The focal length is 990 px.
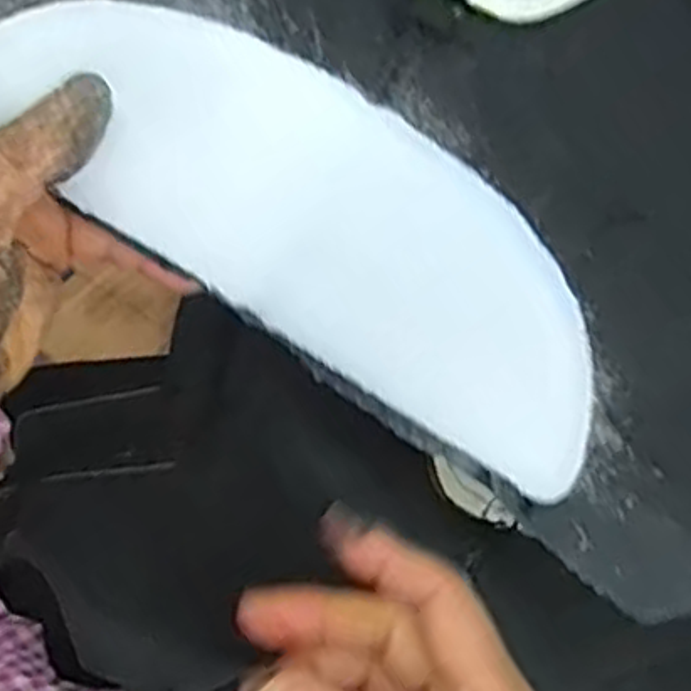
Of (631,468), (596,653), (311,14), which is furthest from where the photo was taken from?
(596,653)

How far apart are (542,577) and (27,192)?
24.9cm

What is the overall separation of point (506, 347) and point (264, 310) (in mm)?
78

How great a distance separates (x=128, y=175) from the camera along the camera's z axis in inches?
11.60

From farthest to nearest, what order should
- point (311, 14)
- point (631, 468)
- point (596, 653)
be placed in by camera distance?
point (596, 653) → point (311, 14) → point (631, 468)

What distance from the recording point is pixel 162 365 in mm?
471

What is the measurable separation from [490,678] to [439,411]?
0.076m

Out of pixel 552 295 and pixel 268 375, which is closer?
pixel 552 295

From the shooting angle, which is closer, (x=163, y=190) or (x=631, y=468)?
(x=631, y=468)

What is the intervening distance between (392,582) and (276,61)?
0.160 m

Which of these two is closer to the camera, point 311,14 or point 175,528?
point 311,14

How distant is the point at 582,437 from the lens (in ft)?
0.858

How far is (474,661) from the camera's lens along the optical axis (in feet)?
0.925

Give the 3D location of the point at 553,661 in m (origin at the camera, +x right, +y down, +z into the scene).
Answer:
(0.083, 0.126, 0.392)

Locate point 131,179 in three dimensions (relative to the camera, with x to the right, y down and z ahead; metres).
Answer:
(-0.063, -0.049, 0.295)

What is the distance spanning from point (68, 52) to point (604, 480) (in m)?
0.186

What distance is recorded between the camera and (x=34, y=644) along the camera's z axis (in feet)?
1.531

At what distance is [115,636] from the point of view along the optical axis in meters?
0.419

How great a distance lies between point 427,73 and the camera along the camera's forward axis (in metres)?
0.300

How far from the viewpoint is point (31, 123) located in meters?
0.272

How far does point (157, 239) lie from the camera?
0.998 feet

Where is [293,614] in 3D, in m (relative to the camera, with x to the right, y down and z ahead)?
(-0.017, 0.085, 0.314)
